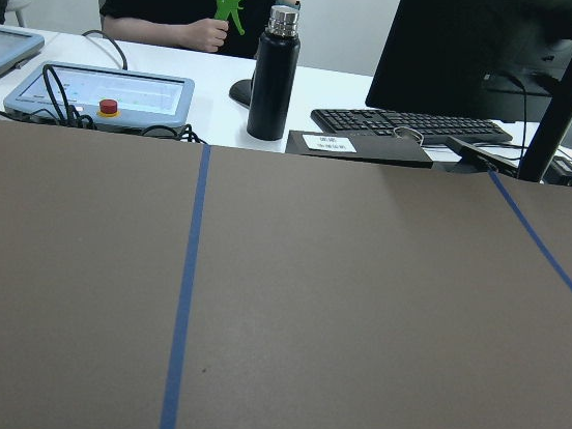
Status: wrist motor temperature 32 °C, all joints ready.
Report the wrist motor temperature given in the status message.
32 °C

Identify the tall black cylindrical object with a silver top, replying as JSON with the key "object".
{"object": "bottle"}

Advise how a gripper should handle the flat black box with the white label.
Grip opposite edges, keep it level

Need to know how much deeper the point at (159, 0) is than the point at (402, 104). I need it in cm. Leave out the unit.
54.5

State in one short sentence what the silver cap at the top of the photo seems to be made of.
It seems to be made of metal.

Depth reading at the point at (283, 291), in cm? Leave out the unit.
42.6

